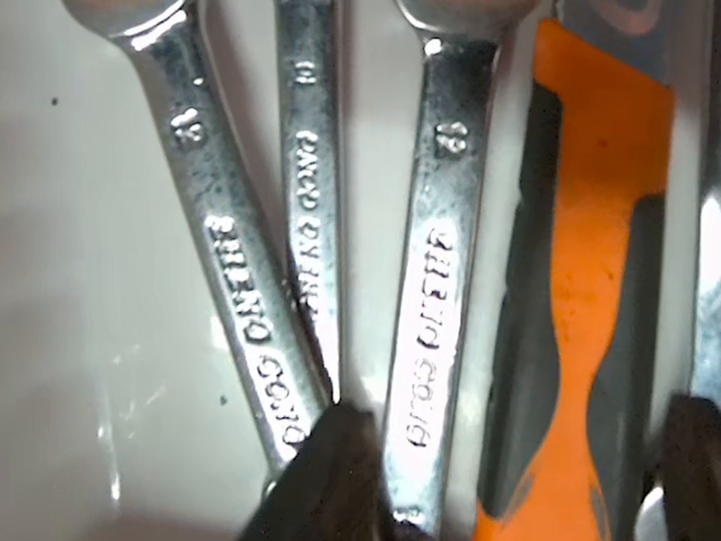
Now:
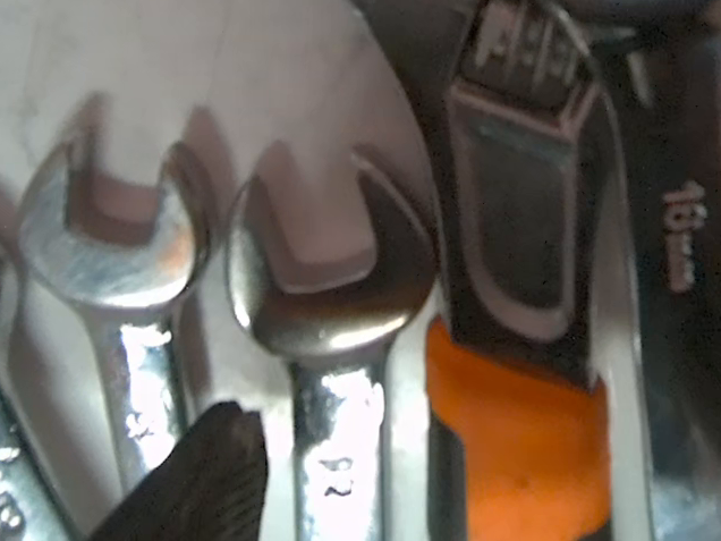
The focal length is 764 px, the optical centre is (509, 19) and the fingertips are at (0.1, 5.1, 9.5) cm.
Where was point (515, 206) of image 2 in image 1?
out of view
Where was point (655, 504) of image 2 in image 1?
[704, 184]
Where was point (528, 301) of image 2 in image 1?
[623, 1]
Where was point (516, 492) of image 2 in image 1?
[598, 151]
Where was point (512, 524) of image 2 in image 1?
[592, 177]
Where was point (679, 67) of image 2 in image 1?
out of view
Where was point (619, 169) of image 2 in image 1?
out of view
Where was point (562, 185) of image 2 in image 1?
out of view
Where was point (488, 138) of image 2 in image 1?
out of view
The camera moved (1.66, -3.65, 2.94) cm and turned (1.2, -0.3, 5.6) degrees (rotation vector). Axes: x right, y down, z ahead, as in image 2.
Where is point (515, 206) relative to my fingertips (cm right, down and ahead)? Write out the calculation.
Match in image 1: out of view, so can't triangulate
Estimated depth ≈ 9.5 cm
Right of the camera = (x − centre x) × depth / focal length = (515 − 509) × 9.5 / 764 = 0.1 cm
Down from the camera = (y − centre y) × depth / focal length = (206 − 19) × 9.5 / 764 = 2.3 cm
Offset = (right, down, depth) − fingertips = (0.1, 2.3, 9.5) − (0.1, 5.1, 9.5) = (0.0, -2.8, 0.0) cm
Would the fingertips close on that exact spot? no
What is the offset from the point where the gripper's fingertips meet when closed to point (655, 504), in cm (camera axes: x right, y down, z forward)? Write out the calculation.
Match in image 1: (704, 184)
Lens distortion: small
Without the rotation = (704, 184) rotated by (-1.2, 0.3, -5.6) degrees = (725, 181)
Shift in y = 181 − 504 = -323 px
Pixels from centre = 181 − 19 = 162 px
Depth = (focal length × move down − pixels from centre × move ahead) / shift = (764 × (-3.65) − 162 × 2.94) / (-323) = (-2788.6 − 476.28) / (-323) = -3264.88 / (-323) = 10.1 cm
Right of the camera ≈ 1.9 cm
Down from the camera ≈ 6.0 cm
Offset = (right, down, depth) − fingertips = (1.9, 6.0, 10.1) − (0.1, 5.1, 9.5) = (1.8, 0.9, 0.6) cm
Would the fingertips close on that exact spot? maybe
